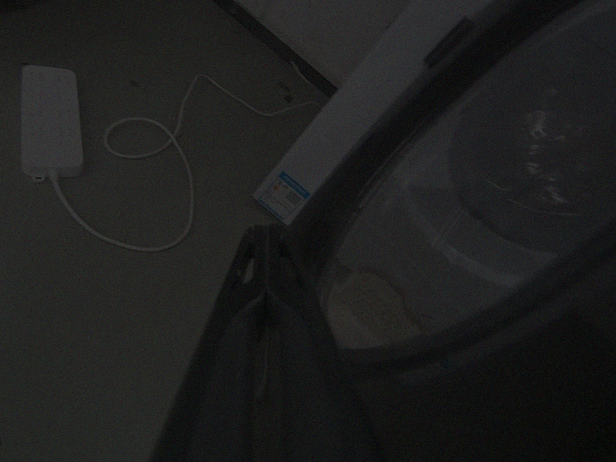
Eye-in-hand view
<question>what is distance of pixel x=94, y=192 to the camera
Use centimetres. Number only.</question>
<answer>60.3</answer>
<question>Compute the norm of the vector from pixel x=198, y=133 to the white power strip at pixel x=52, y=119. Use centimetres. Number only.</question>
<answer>29.1</answer>
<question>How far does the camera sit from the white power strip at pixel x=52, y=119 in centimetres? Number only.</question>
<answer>59.2</answer>
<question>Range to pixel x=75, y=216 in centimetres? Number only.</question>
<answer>56.3</answer>
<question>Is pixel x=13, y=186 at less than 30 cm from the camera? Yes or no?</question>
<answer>no</answer>
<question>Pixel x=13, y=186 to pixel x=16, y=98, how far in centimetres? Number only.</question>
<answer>20.4</answer>
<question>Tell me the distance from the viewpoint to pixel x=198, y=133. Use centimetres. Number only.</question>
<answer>78.9</answer>
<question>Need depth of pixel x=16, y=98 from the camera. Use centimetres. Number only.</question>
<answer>60.4</answer>
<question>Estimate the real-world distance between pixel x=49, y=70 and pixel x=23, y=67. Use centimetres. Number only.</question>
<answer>6.1</answer>
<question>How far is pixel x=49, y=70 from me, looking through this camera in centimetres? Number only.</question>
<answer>63.4</answer>
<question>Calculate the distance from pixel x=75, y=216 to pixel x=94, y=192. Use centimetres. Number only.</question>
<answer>6.1</answer>
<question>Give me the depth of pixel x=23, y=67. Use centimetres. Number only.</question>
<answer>63.6</answer>
